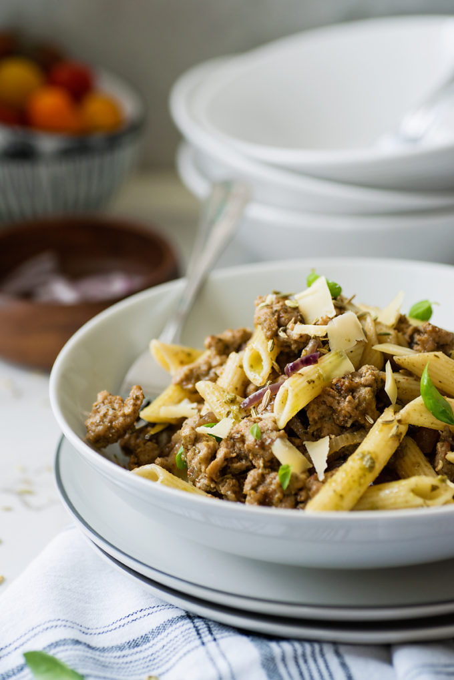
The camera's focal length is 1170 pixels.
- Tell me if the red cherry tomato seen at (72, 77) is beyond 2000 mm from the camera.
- No.
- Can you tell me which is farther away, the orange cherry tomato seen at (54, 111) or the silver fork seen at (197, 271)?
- The orange cherry tomato.
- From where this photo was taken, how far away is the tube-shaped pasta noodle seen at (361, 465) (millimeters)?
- I'd say 447 mm.
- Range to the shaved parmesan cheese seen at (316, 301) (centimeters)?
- 49.9 cm.
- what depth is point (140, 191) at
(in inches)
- Its depth is about 37.1 in.
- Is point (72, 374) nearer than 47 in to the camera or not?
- Yes.
